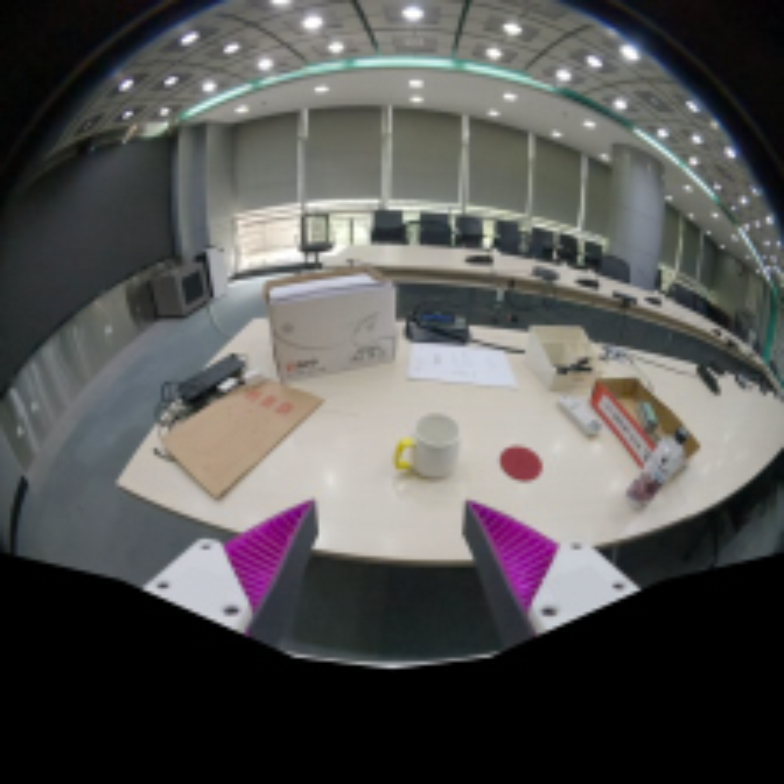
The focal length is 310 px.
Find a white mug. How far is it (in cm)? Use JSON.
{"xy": [435, 446], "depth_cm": 48.1}
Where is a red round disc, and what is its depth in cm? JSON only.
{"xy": [519, 463], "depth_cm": 55.2}
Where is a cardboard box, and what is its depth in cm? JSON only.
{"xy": [337, 320], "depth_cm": 71.2}
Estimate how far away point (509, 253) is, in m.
4.404
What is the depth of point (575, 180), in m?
4.254
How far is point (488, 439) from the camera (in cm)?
61.0
